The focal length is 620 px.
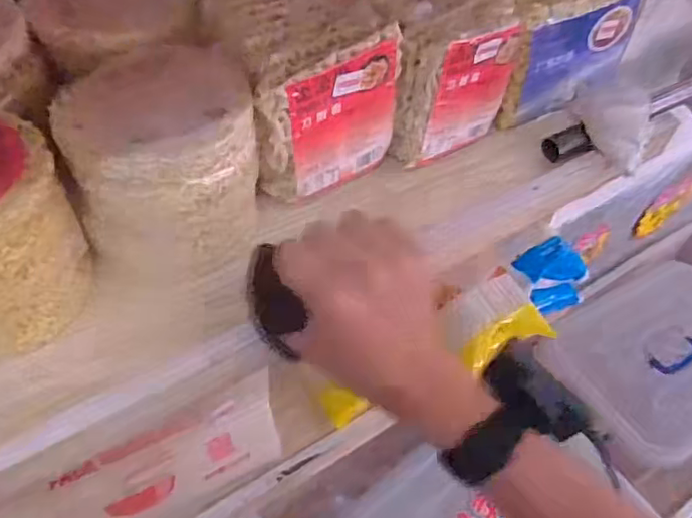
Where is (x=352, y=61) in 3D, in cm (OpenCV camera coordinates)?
(0.4, -13.0, 40.3)

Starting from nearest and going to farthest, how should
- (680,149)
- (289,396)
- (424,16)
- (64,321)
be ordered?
(64,321), (424,16), (289,396), (680,149)

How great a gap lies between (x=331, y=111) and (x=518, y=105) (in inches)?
7.33

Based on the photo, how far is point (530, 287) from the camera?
67.4 cm

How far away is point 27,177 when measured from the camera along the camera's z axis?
337 millimetres

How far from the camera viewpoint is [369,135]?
467mm

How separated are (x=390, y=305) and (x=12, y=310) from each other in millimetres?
215

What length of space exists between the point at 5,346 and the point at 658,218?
37.35 inches

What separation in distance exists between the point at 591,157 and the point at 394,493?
466 mm

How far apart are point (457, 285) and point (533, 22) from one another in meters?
0.270

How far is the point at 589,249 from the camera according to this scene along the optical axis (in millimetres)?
925

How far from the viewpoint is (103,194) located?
0.366 meters

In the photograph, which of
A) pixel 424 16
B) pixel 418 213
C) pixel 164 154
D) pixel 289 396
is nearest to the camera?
pixel 164 154

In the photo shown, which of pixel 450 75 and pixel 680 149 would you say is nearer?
pixel 450 75

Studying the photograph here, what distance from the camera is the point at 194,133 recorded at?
1.181 feet

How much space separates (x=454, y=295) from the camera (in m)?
0.632

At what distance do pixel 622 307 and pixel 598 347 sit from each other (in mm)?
85

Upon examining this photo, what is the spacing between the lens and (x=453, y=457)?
0.373 metres

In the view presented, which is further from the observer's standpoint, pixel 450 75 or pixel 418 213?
pixel 418 213

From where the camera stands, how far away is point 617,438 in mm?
857

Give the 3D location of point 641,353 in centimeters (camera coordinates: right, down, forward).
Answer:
(45.9, 14.7, 94.3)

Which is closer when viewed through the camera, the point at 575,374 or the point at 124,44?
the point at 124,44

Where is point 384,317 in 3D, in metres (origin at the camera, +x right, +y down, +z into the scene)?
(0.022, 0.034, 0.358)
